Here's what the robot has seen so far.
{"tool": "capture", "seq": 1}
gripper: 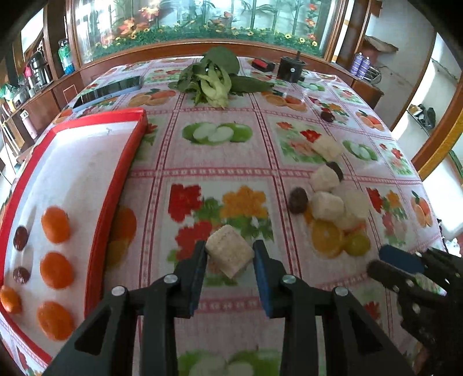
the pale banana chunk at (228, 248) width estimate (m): 0.029
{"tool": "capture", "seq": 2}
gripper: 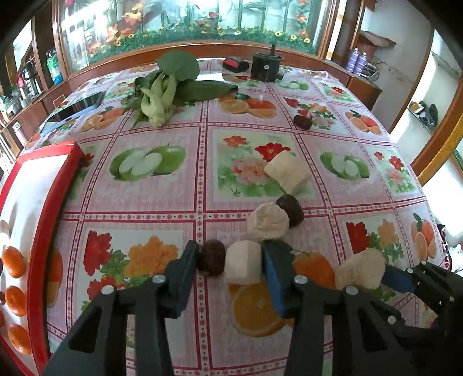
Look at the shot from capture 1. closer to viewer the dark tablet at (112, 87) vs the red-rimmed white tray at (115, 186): red-rimmed white tray
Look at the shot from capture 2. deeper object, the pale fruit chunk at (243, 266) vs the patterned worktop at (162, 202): patterned worktop
